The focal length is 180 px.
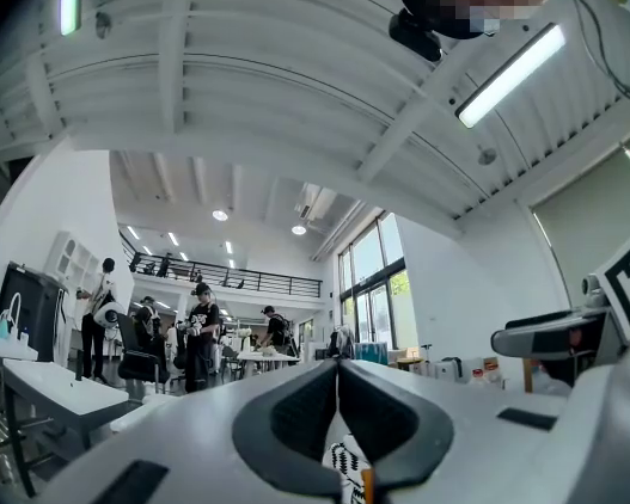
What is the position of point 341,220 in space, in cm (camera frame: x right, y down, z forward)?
(87.7, -108.6, 606.6)

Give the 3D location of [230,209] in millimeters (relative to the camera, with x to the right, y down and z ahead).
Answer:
(-3390, -1723, 6985)

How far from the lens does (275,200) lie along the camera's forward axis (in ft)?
20.499

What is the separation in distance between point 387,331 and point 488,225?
11.053 ft

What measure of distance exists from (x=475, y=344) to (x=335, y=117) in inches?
132.79

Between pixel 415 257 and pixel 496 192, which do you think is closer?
pixel 496 192

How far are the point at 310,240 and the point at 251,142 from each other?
20.215 ft

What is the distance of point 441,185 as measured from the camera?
77.53 inches

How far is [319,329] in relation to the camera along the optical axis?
6.836 meters

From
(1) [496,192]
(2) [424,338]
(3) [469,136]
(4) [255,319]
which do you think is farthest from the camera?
(4) [255,319]

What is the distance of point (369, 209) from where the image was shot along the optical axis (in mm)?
5274

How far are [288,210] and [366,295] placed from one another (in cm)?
406.7

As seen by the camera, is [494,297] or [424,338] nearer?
[494,297]

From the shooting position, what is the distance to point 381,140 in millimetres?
1550

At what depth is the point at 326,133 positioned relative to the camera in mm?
1587

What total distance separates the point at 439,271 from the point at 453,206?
1.190 meters

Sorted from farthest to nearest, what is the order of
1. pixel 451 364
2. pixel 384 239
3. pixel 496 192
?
1. pixel 384 239
2. pixel 496 192
3. pixel 451 364

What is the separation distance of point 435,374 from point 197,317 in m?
3.462

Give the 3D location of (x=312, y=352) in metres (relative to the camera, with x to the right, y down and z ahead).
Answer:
(-0.163, 4.002, 6.535)

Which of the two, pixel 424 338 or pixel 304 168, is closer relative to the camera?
pixel 304 168

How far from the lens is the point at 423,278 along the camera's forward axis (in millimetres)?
3062

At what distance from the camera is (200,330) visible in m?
2.166

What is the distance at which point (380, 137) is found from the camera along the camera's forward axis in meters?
1.565
